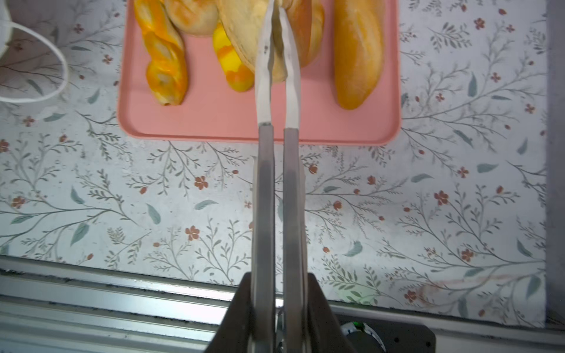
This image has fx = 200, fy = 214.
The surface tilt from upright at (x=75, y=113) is 90 deg.
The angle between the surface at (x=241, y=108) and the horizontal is 0 deg.
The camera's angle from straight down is 4 deg.
